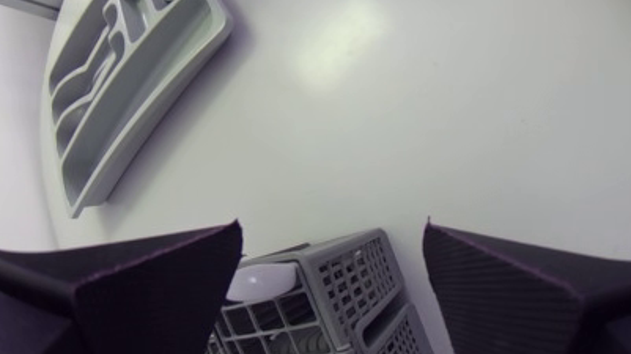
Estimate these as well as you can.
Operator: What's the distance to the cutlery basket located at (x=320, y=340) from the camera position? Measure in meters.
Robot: About 0.157 m
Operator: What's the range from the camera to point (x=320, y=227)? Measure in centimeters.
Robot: About 28.9 cm
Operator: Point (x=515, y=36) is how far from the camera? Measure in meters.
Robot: About 0.211 m
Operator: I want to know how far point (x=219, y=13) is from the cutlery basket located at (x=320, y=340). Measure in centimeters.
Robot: About 28.6 cm
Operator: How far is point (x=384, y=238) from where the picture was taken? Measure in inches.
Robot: About 10.1 in
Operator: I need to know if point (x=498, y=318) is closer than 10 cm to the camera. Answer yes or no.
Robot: Yes
